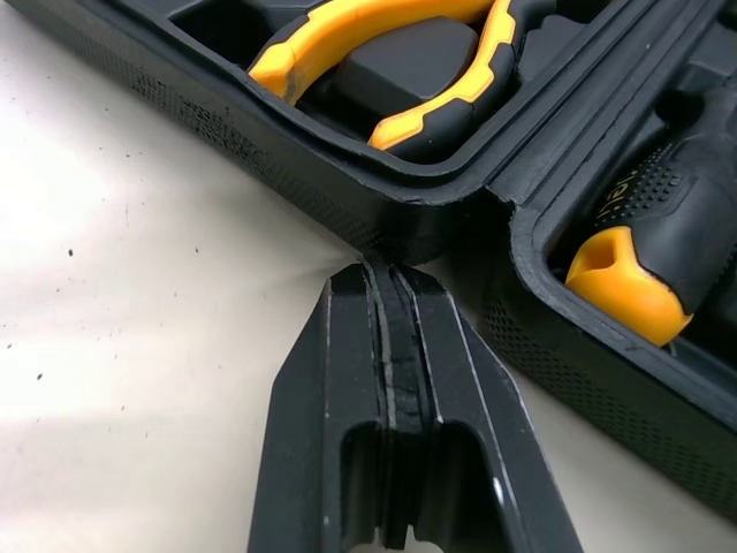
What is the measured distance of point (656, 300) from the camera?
0.068 metres

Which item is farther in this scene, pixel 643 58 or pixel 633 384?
pixel 643 58

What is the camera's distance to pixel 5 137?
115 millimetres

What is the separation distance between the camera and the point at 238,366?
0.089 m

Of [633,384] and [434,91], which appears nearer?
[633,384]

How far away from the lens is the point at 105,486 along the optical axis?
76 millimetres

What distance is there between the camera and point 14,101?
0.402 ft

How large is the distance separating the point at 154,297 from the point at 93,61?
7.6cm

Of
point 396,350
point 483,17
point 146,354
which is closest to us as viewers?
point 396,350

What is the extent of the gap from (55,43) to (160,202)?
0.238 ft

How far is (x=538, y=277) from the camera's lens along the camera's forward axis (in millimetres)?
68

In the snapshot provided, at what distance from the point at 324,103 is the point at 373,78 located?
1.6 centimetres

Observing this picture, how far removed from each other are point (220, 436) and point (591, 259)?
73 mm

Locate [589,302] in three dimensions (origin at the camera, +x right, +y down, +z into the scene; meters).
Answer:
(0.033, 0.004, 0.067)

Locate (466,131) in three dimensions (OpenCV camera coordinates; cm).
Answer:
(2.0, -3.0, 9.4)

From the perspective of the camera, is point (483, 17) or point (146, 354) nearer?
point (146, 354)

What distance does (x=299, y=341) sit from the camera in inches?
2.78

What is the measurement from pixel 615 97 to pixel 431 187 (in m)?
0.053

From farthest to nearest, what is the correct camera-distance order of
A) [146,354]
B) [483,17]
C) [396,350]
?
[483,17] → [146,354] → [396,350]

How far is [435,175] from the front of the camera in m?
0.075

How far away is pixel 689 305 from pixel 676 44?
0.079 meters

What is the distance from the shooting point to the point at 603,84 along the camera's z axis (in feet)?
0.325

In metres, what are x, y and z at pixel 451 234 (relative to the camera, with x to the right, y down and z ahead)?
(0.016, -0.008, 0.086)
